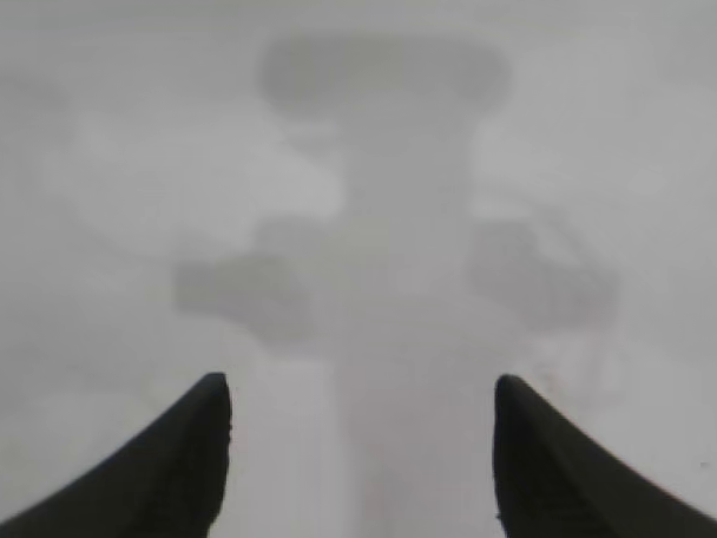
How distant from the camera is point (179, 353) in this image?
258 mm

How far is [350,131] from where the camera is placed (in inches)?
9.36

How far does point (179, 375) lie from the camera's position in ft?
0.86

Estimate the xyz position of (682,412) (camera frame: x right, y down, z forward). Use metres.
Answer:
(0.137, 0.061, 0.258)

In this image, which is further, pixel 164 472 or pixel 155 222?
pixel 155 222

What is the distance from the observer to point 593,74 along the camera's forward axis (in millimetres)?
229

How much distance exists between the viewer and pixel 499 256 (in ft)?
0.80

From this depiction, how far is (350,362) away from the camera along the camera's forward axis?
25.8cm

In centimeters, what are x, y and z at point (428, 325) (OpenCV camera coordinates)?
(2.9, 2.3, 25.1)

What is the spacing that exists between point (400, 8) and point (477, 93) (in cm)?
4.3

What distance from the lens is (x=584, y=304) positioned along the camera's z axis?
0.25m

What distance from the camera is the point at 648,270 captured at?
0.24m

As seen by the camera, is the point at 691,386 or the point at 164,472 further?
the point at 691,386

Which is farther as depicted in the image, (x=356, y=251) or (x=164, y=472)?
(x=356, y=251)

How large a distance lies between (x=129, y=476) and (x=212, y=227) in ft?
0.55

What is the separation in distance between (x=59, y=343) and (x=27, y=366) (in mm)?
18

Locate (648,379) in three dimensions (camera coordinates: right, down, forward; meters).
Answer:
(0.120, 0.046, 0.251)

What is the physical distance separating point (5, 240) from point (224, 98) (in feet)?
0.35

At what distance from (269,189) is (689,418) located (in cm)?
20.1

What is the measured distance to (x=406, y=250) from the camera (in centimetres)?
24.6

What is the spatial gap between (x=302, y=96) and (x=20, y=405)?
181mm
